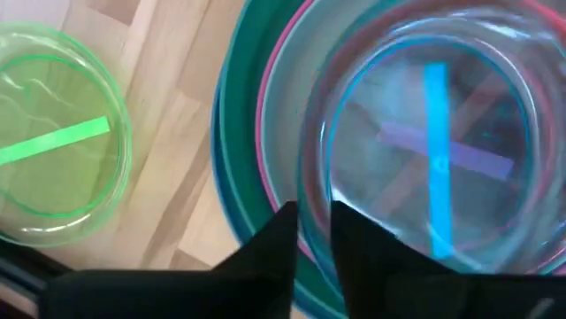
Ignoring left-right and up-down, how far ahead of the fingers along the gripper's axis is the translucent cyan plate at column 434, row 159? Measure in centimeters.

5.4 centimeters

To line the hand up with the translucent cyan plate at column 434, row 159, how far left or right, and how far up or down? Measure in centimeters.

7.3 centimeters to the right, 0.2 centimeters up

